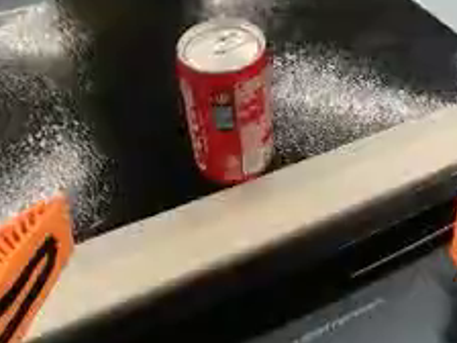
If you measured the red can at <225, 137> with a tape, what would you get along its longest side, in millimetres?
It's 116 millimetres long.
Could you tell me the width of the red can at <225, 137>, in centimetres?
About 5.5 centimetres.
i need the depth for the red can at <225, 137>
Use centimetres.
It's about 31.4 centimetres away.
